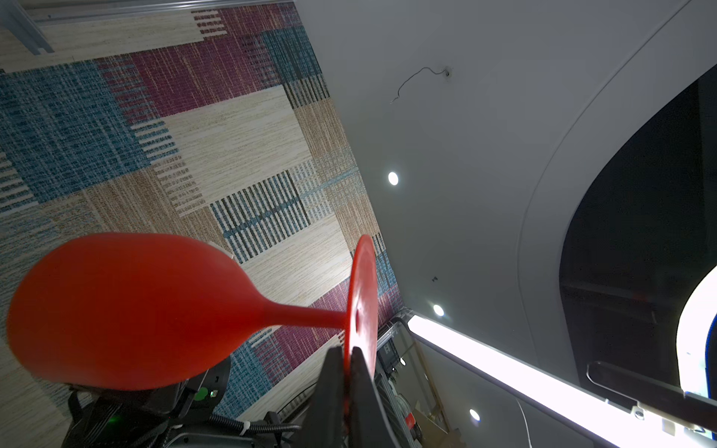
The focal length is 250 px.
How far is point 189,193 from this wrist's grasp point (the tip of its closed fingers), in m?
0.622

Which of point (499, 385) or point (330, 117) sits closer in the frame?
point (499, 385)

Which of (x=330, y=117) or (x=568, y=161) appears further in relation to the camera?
(x=568, y=161)

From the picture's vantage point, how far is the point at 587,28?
3.364ft

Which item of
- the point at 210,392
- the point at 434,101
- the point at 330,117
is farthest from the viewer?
the point at 434,101

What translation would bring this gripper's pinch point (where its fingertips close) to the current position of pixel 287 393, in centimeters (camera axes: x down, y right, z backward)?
(42.3, -16.0, -62.4)

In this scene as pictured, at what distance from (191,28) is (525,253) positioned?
2.052 meters

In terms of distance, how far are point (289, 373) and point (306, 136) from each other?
639 millimetres

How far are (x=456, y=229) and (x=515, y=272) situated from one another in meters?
0.498

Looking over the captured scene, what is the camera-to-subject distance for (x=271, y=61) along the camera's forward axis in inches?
26.74

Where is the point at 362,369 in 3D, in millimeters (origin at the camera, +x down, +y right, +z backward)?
(46, 6, -80)

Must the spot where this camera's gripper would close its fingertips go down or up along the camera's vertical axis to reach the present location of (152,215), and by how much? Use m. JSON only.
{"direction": "up", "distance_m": 0.052}

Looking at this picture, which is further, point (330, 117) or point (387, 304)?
point (387, 304)

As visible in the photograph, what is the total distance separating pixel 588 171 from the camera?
4.090 ft

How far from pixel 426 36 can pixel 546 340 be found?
7.291 feet

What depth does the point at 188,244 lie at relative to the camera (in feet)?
0.414

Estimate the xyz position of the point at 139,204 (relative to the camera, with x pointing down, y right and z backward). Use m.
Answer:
(-0.025, -0.445, -0.546)

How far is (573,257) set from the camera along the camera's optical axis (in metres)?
1.606

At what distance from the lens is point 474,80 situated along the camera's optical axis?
1447 millimetres

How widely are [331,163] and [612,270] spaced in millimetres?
1859

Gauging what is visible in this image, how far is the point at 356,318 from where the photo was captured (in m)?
0.095

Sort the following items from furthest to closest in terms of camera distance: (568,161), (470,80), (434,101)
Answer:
(434,101) → (470,80) → (568,161)

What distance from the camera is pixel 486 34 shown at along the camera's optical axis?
1298 millimetres

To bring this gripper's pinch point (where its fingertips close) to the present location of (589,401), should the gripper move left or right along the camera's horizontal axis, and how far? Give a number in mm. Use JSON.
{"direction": "right", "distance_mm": 471}

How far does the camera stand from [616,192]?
1295 millimetres

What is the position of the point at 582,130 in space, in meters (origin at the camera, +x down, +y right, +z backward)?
(-0.382, 1.131, -1.185)

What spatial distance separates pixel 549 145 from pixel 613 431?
1279 mm
